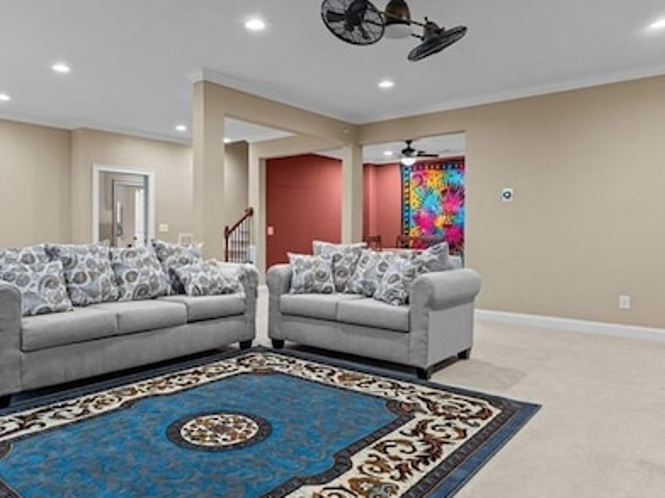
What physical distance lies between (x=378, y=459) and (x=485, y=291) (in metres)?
4.34

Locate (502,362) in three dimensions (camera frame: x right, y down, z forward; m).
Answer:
(1.32, 0.89, 4.24)

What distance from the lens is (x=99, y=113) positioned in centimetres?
684

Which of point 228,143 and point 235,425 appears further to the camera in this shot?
point 228,143

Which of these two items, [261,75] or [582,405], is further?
[261,75]

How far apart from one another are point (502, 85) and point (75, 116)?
5.73m

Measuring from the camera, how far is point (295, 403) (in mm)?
3044

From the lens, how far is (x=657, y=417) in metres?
3.13

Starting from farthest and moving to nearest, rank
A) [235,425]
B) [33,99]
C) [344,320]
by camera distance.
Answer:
1. [33,99]
2. [344,320]
3. [235,425]

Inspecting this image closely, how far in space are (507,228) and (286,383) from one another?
151 inches

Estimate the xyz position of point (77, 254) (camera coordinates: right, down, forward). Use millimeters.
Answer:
(-1910, 38, 3632)

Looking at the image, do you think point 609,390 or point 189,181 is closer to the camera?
point 609,390

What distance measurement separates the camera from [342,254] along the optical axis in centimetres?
465

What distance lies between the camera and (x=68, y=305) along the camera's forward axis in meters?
3.28

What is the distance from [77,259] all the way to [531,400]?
3.22m

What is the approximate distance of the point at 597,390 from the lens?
360 centimetres

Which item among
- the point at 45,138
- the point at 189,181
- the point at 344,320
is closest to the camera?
the point at 344,320

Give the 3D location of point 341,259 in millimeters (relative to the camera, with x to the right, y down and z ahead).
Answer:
(57, 86, 4611)

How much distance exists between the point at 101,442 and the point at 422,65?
170 inches

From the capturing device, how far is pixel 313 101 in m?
6.37

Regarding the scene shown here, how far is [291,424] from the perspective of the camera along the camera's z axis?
273cm

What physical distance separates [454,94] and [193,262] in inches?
150

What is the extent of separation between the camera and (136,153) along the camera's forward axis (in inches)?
322
